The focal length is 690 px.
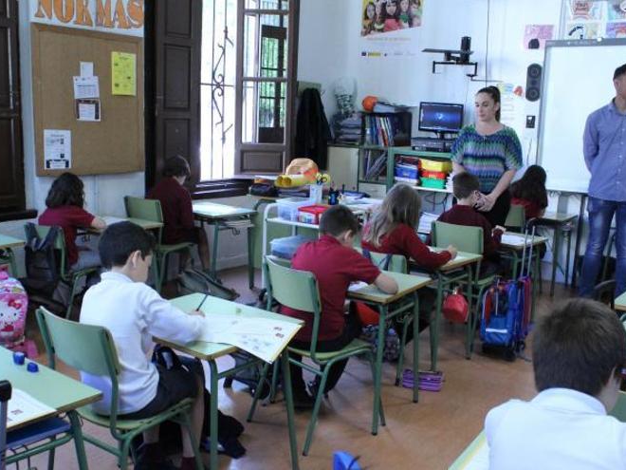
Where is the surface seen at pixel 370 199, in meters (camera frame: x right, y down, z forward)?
(0.49, -0.30, 6.04)

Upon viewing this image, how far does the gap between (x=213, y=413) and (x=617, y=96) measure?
3807mm

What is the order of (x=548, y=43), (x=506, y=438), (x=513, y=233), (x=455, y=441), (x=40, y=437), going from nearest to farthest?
(x=506, y=438) → (x=40, y=437) → (x=455, y=441) → (x=513, y=233) → (x=548, y=43)

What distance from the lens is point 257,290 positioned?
5784mm

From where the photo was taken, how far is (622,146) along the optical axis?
4981mm

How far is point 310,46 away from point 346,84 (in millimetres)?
607

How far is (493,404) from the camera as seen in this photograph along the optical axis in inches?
147

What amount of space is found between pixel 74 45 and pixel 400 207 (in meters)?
2.81

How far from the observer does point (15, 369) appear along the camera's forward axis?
205 cm

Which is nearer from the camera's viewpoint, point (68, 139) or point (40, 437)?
point (40, 437)

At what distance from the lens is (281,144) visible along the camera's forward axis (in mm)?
6653

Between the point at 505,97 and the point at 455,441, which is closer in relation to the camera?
the point at 455,441

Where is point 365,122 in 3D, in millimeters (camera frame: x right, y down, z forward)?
(546, -1177, 7277)

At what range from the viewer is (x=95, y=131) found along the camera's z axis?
5.27m

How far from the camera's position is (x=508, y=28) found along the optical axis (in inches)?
257

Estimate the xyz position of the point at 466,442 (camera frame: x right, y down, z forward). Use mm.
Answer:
(709, 964, 3266)

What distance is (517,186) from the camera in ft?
19.3

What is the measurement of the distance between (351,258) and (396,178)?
4.03 metres

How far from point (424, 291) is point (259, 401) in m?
1.16

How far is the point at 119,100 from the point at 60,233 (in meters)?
1.51

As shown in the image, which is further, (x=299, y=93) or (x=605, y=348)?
(x=299, y=93)

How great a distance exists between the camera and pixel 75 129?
5130mm

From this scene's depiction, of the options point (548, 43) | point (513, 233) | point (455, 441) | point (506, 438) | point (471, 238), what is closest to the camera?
point (506, 438)
